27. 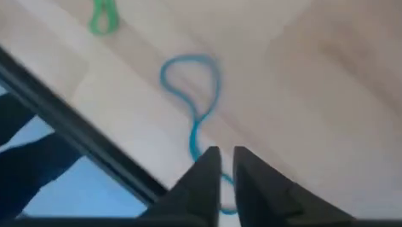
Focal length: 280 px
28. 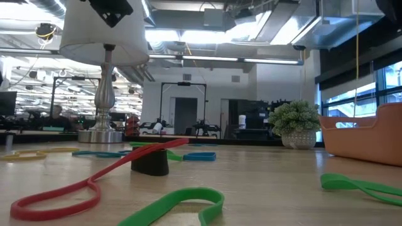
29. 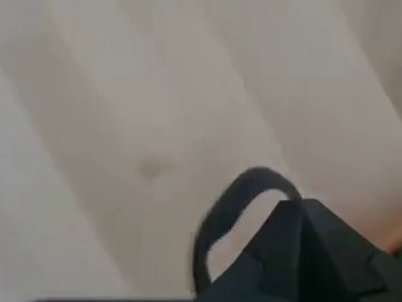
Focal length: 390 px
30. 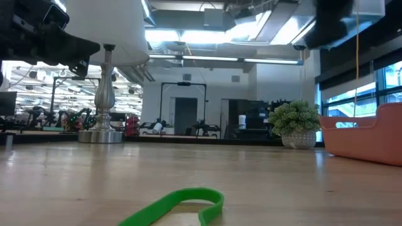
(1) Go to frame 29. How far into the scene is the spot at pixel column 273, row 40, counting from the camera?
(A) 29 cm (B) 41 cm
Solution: A
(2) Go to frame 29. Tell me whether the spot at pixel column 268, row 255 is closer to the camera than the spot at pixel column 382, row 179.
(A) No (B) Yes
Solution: B
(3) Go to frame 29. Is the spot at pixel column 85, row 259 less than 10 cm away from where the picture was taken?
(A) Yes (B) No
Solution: B
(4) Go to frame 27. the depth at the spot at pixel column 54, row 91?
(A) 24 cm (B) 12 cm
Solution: A
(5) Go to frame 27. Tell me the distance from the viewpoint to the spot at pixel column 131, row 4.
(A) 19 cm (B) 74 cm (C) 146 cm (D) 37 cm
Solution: A
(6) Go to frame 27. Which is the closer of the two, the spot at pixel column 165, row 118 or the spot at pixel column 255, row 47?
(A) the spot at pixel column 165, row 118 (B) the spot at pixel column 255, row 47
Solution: B
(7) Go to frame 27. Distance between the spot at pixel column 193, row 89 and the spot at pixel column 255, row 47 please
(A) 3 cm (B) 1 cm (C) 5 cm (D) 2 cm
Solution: C
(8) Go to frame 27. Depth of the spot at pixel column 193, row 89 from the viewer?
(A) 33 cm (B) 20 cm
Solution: B
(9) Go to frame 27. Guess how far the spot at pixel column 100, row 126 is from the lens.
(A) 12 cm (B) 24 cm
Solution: B
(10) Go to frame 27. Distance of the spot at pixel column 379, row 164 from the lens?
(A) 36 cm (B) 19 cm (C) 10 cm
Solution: B
